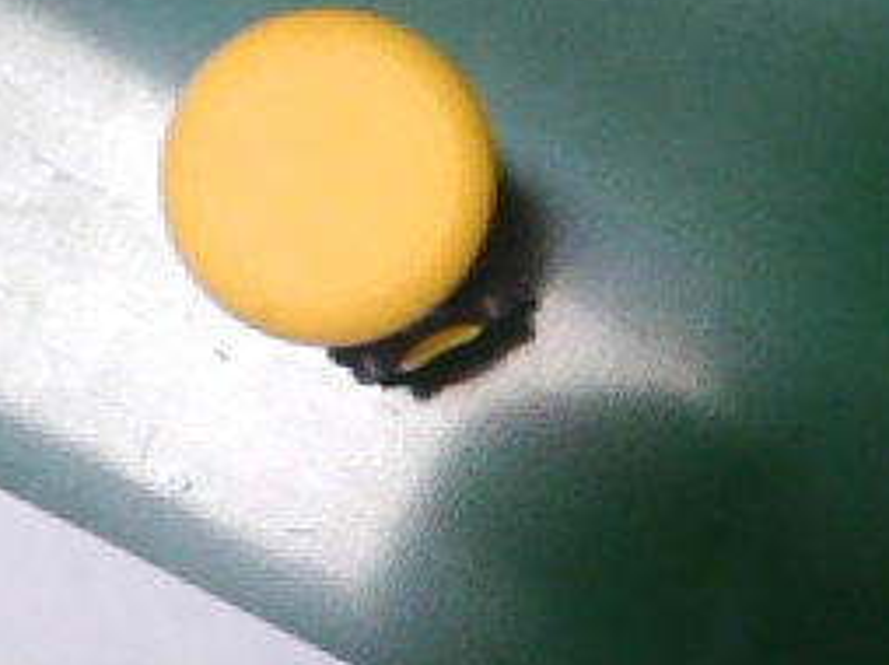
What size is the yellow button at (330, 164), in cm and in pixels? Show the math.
Real size: about 3.6 cm
Opposite edges: (330, 12), (330, 344)
Size in the image = 344 - 12 = 332 px
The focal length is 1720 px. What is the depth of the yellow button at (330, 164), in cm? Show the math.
Depth = focal length * real size / size in the image = 1720 * 3.6 / 332 = 18.7 cm
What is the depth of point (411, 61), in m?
0.19
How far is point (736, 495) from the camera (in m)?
0.26
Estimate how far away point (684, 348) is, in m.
0.26
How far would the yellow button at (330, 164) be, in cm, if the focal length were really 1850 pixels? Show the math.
Depth = focal length * real size / size in the image = 1850 * 3.6 / 332 = 20.1 cm
